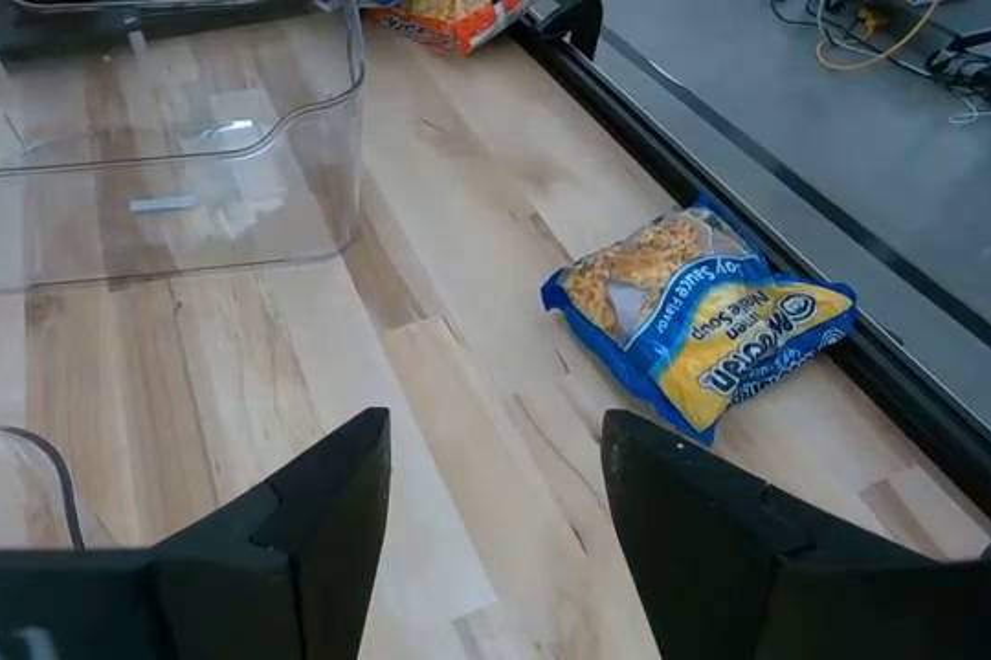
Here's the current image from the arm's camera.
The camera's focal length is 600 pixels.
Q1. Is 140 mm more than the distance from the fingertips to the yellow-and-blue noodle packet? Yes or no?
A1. No

